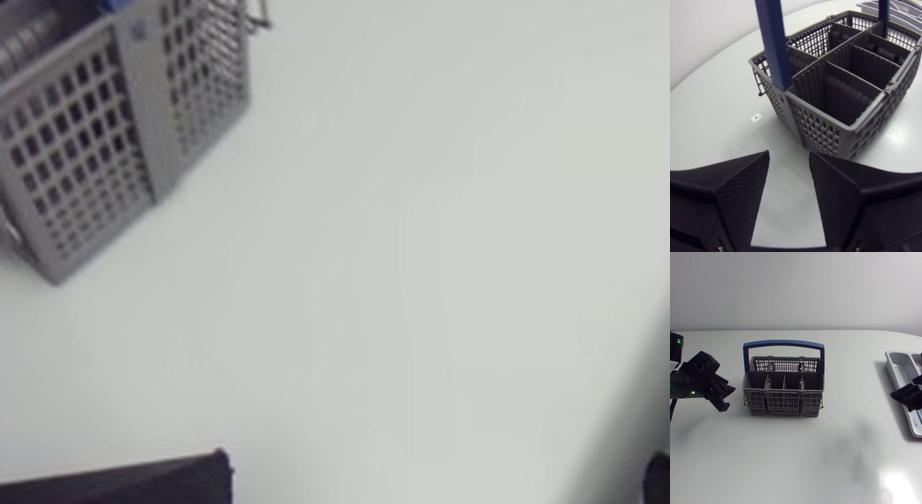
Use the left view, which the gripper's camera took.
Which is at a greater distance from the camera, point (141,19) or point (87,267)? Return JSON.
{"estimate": "point (87,267)"}
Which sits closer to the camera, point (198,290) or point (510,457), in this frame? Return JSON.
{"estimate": "point (510,457)"}
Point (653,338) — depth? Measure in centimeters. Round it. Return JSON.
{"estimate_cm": 29}
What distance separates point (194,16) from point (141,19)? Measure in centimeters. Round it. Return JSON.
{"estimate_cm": 4}
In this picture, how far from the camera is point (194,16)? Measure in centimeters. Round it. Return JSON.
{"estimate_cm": 27}
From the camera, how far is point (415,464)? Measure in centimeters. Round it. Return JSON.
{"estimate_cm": 26}
